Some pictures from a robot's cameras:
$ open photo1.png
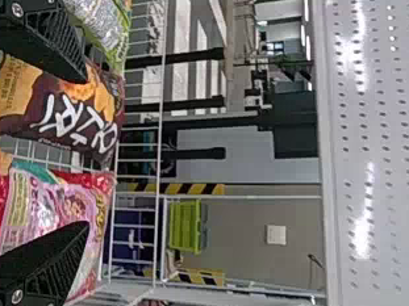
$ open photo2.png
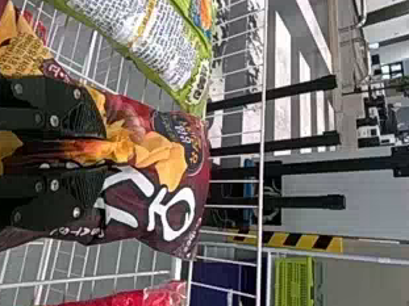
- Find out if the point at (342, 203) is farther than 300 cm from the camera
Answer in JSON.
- {"result": false}
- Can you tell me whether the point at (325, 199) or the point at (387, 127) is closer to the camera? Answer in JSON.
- {"result": "point at (325, 199)"}
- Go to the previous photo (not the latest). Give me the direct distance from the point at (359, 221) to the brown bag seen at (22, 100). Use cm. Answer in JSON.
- {"result_cm": 42}
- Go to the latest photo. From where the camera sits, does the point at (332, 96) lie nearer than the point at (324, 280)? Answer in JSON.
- {"result": false}
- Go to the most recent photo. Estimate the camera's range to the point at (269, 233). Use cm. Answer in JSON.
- {"result_cm": 200}
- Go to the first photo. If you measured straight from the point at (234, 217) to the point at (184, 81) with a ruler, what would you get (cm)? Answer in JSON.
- {"result_cm": 220}
